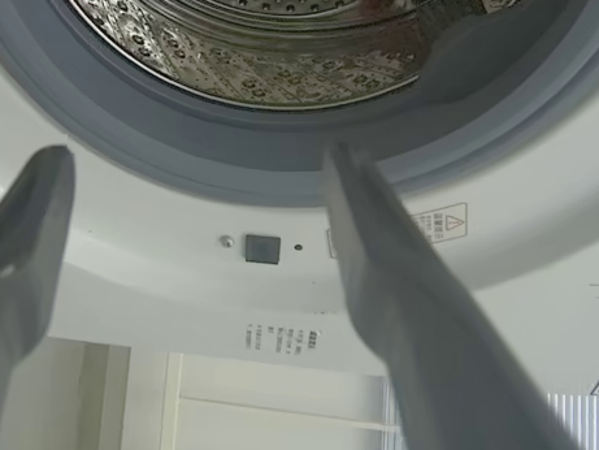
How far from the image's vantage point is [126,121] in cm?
35.5

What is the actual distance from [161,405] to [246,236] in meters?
1.745

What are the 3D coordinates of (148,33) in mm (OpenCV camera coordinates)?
(-159, -201, 641)

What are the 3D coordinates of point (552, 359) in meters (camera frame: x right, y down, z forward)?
(0.157, 0.082, 0.441)

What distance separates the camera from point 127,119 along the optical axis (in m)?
0.356

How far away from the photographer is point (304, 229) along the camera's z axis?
0.401 metres

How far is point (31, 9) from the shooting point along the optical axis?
0.324 m

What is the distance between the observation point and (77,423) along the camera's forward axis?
1665 mm

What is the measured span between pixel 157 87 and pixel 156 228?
0.297 ft

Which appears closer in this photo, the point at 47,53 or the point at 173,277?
the point at 47,53

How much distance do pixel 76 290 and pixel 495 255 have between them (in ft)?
0.860

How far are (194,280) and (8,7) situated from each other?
0.207 m

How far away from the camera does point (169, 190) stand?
38.4 cm

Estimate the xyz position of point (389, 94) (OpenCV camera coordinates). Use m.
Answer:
(0.055, -0.081, 0.398)

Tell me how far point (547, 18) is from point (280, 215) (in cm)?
18.1

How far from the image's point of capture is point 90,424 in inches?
67.60

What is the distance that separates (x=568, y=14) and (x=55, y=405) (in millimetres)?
1436

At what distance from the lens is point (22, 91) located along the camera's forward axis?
33.9 centimetres

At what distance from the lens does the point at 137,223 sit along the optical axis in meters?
0.401
